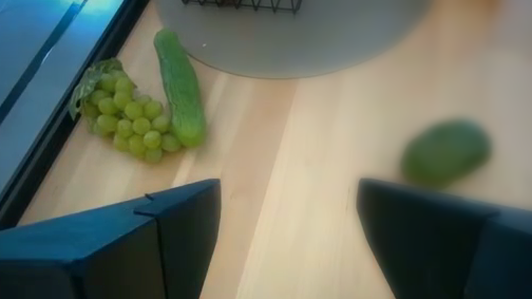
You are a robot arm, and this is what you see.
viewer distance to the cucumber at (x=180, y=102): 35.0 centimetres.
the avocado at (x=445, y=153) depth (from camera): 28.8 centimetres.
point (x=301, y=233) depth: 30.6 centimetres.
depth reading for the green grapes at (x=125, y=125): 33.7 centimetres.
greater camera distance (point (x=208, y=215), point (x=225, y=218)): Point (x=225, y=218).
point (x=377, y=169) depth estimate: 32.9 centimetres.
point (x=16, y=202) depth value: 33.9 centimetres.
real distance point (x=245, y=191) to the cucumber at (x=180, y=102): 11.4 centimetres.
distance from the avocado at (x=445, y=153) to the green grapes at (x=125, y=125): 29.6 centimetres.
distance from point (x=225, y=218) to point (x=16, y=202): 21.7 centimetres.
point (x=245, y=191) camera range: 33.2 centimetres.
